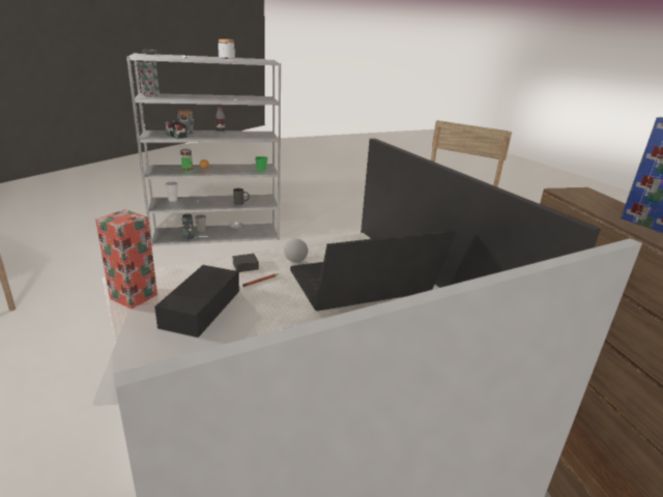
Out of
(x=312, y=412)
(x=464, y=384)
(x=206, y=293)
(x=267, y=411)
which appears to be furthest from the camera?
(x=206, y=293)

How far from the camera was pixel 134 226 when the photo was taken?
97.9 cm

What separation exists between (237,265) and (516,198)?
690 millimetres

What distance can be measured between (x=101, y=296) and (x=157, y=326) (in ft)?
5.191

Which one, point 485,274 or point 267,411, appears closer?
point 267,411

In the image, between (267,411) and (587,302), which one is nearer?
(267,411)

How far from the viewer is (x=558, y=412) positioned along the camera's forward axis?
0.879 meters

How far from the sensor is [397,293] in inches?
44.48

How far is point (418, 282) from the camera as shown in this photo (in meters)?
1.128

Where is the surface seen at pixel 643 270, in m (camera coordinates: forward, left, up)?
(1.242, -0.841, -0.060)

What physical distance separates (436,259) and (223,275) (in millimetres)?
503

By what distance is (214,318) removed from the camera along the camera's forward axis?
3.332 feet

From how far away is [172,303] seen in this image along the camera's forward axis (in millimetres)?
960

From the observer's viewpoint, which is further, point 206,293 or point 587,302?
point 206,293

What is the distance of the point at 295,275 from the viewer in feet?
3.912

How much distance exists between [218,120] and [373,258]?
6.935ft

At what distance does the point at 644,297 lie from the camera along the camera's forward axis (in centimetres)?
124.3

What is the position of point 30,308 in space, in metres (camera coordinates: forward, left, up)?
(2.210, 1.441, -0.285)

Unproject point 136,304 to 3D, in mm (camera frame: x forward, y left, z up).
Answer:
(1041, 441, -127)

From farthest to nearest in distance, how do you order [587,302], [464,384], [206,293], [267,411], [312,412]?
[206,293] → [587,302] → [464,384] → [312,412] → [267,411]

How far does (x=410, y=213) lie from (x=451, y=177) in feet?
0.620

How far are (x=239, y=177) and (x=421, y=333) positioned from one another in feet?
7.896

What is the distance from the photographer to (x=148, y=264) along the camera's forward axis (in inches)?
41.01
